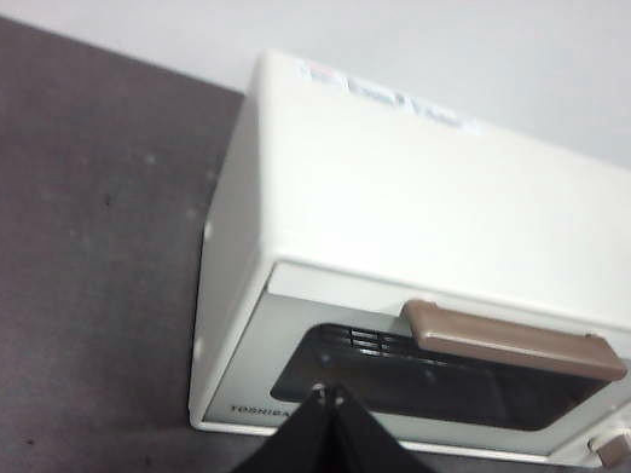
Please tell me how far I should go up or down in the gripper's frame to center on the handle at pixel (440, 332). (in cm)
down by 4.3
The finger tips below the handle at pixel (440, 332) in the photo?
yes
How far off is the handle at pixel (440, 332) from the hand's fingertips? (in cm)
15.8
